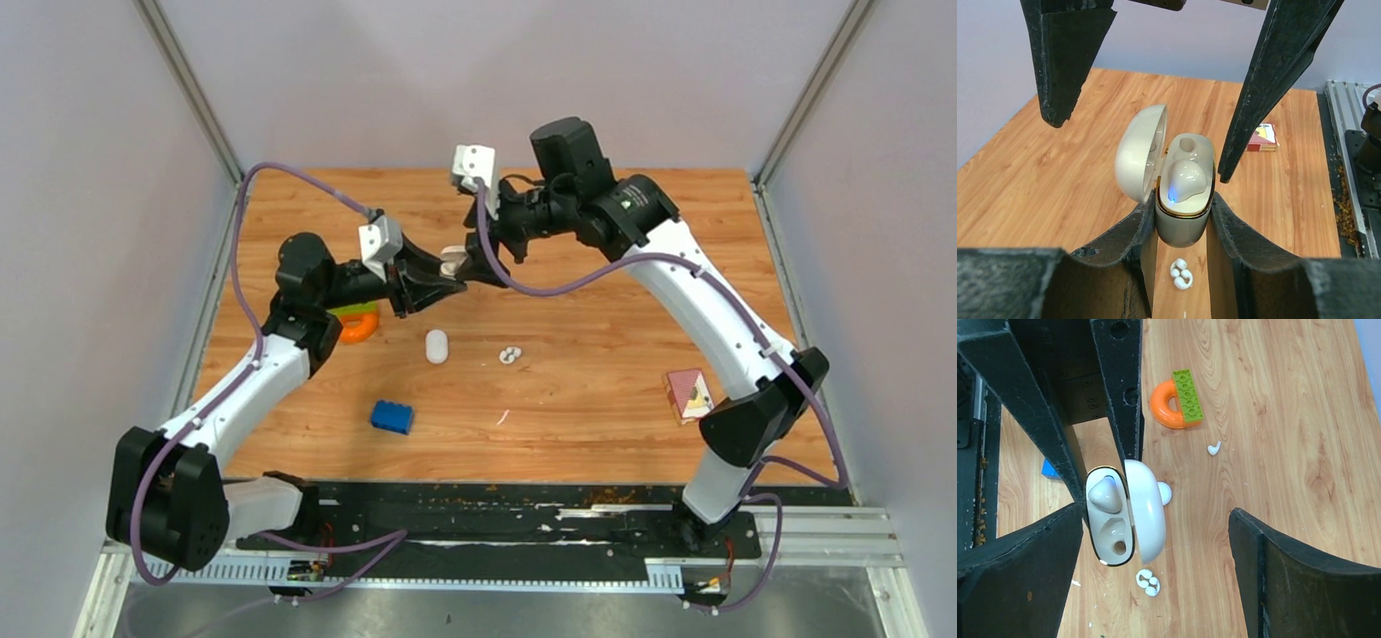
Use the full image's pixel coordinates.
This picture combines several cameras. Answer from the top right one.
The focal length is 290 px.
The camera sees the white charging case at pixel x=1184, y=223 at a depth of 10.5 cm.
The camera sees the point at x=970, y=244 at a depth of 46.7 cm.
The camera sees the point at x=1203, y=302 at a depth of 38.5 cm.
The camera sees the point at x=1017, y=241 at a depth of 46.6 cm.
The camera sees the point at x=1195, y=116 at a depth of 66.4 cm.
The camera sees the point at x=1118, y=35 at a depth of 81.8 cm.
